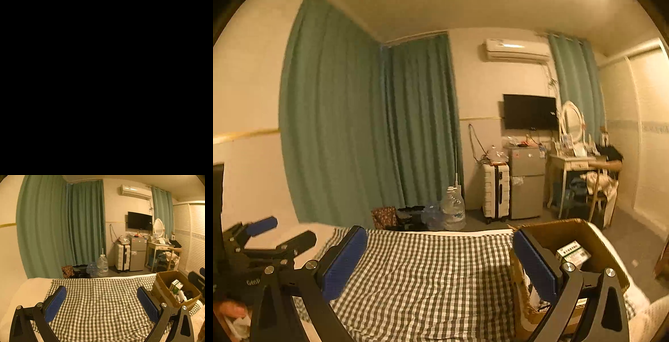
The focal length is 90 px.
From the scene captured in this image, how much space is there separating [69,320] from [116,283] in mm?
403

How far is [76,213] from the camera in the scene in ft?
6.113

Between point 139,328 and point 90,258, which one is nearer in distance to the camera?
point 139,328

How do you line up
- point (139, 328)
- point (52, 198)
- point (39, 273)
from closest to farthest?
point (139, 328), point (39, 273), point (52, 198)

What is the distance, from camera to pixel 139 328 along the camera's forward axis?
0.863 ft

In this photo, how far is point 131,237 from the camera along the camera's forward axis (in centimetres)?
172.3

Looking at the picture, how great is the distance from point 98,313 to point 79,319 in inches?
4.07

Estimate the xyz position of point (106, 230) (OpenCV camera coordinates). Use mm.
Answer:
(100, -682, 2008)

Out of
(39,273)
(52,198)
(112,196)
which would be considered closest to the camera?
(39,273)

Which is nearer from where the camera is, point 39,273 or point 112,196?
point 39,273

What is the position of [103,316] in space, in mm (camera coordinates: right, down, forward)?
(3, 284, 356)

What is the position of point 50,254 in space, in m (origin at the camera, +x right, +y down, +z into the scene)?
(-0.779, -0.067, 1.122)

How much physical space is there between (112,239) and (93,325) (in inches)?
76.83

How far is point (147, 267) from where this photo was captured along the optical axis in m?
2.059

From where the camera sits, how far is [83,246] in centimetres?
212.9

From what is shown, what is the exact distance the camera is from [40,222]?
0.835m

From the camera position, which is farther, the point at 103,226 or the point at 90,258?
the point at 90,258

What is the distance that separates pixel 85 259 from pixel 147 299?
2.220 m

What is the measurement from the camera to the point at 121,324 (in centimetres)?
30.5

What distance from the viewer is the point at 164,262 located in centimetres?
175.1

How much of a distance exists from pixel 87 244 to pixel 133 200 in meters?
1.692

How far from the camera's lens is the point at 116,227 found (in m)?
1.977

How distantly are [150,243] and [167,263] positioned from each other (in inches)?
26.89
